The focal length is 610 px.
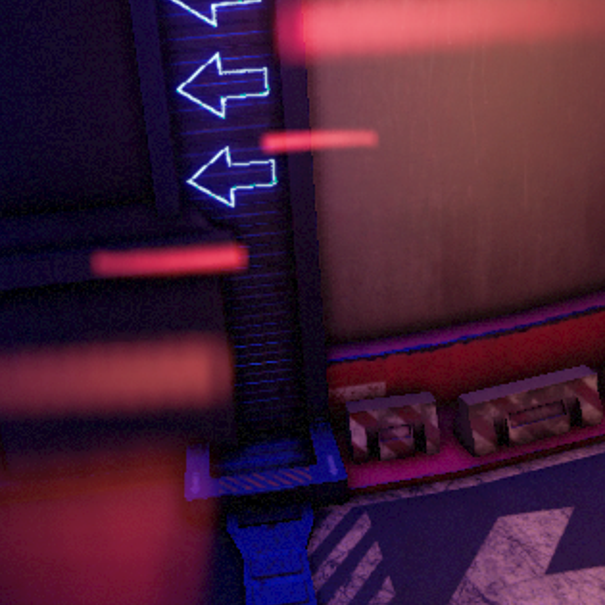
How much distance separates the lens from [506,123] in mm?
11004

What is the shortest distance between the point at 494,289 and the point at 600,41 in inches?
197

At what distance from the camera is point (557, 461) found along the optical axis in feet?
35.8

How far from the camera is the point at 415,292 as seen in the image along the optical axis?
1179 centimetres

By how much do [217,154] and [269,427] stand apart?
5004mm

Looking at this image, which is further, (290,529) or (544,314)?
(544,314)

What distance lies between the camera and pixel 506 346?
1213 cm

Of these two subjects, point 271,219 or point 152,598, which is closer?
point 152,598

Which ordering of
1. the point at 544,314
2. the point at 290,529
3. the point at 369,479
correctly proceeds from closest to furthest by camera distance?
the point at 290,529 → the point at 369,479 → the point at 544,314

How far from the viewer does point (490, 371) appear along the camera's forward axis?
482 inches

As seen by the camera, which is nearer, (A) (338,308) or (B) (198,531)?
(B) (198,531)

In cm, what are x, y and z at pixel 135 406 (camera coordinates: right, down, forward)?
(-282, 164, 1054)

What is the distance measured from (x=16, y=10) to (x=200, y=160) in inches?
138

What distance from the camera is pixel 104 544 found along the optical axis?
970 cm

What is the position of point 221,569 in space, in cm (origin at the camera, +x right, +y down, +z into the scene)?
(-116, 356, 923)

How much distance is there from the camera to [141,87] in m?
8.60

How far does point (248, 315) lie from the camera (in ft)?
34.8

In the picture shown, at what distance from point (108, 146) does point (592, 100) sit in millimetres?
8944

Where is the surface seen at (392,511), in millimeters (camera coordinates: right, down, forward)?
(1300, 3005, 10085)

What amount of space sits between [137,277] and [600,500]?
7.69m

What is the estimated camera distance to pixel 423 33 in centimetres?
990

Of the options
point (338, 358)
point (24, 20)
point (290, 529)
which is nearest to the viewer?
point (24, 20)

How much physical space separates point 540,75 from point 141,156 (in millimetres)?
7260
